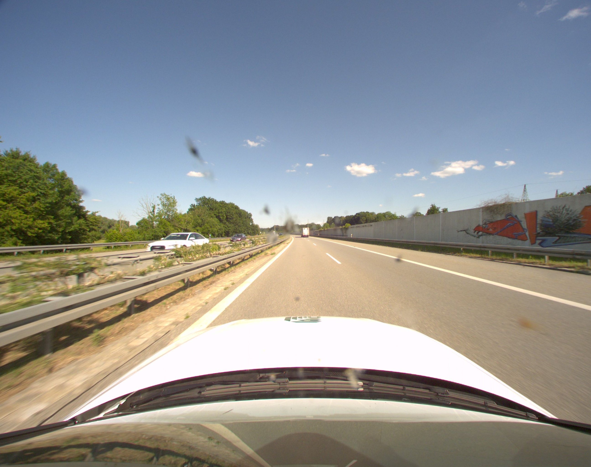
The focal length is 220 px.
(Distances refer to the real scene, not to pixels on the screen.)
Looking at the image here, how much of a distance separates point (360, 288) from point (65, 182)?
146 ft

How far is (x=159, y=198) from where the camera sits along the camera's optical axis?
65247 mm

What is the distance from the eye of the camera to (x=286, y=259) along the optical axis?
13.5 meters

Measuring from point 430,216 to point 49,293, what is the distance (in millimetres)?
22910

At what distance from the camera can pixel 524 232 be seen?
472 inches

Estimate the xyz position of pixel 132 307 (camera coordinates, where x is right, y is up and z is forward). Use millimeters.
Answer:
(-3093, -1386, 4095)

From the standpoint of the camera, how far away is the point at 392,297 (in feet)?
16.8

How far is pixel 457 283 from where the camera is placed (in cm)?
636

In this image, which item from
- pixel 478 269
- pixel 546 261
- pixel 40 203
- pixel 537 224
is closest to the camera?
pixel 478 269

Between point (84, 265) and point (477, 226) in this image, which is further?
point (477, 226)

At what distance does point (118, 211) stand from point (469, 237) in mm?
58156

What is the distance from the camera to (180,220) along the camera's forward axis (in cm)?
6581

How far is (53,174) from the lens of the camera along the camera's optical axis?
1196 inches

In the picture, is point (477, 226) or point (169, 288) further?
point (477, 226)

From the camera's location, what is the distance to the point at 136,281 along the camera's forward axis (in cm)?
362

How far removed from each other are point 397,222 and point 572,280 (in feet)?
67.1

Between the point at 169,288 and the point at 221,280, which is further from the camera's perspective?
the point at 221,280

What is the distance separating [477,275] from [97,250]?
24838mm

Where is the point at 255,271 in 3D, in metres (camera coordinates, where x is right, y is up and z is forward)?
(-1.85, -1.59, 9.20)

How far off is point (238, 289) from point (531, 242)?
15.0m

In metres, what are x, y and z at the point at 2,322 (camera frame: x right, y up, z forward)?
(-2.73, -0.82, 2.03)

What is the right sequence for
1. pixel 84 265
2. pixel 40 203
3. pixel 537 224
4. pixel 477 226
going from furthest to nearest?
pixel 40 203, pixel 477 226, pixel 537 224, pixel 84 265

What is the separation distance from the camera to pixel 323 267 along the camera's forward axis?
9.90 metres
